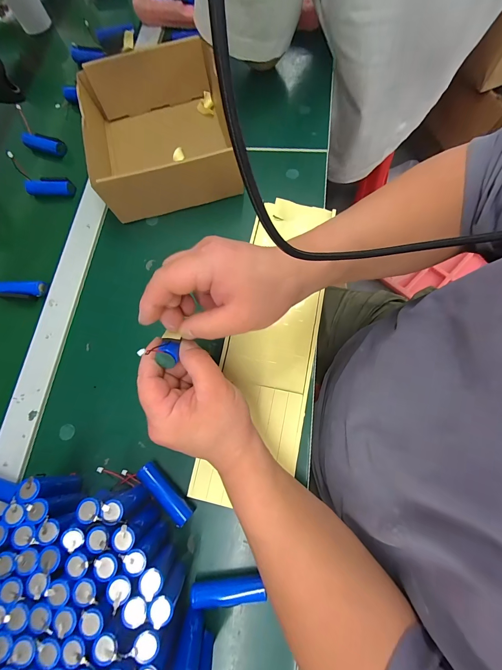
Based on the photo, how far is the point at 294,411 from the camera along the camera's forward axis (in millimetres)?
302

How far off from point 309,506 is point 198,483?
0.385 feet

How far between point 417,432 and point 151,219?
1.280ft

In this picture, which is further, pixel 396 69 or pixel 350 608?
pixel 396 69

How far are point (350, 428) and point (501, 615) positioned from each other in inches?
6.48

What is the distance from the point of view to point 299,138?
41.3 centimetres

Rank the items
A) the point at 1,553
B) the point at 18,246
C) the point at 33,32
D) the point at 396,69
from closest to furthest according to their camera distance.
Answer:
1. the point at 1,553
2. the point at 396,69
3. the point at 33,32
4. the point at 18,246

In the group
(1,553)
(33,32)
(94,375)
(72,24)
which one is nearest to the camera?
(1,553)

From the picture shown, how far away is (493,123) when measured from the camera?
869 mm

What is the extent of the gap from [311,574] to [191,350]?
0.617 feet

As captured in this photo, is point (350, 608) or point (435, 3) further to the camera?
point (435, 3)

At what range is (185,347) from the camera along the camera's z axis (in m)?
0.239

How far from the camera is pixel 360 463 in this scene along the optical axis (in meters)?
0.285

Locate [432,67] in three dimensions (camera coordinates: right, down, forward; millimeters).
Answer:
(272, -401, 435)

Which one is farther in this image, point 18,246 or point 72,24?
point 18,246

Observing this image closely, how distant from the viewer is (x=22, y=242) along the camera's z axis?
3.374 feet

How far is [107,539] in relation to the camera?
0.225m

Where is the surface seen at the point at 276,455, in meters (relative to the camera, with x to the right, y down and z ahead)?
(0.025, 0.117, 0.284)

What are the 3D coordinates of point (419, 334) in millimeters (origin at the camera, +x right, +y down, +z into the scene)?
(158, -1, 272)

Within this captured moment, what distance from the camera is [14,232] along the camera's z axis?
39.15 inches

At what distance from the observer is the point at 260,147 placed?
41.3cm

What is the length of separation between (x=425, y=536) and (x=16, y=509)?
1.040 feet

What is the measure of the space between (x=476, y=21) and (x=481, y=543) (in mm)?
635
